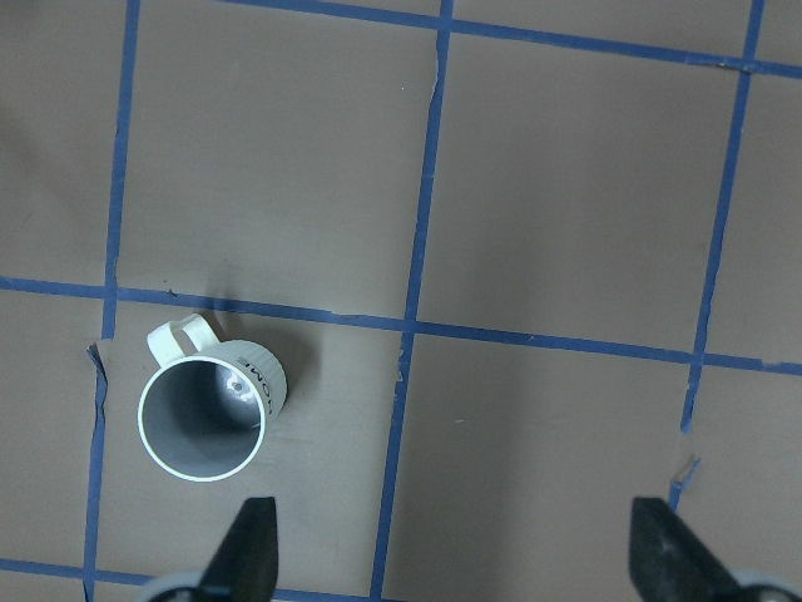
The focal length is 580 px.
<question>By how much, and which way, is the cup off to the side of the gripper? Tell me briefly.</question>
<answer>About 16.6cm left.</answer>
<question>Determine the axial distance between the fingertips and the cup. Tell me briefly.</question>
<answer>About 30.3cm, forward only.</answer>
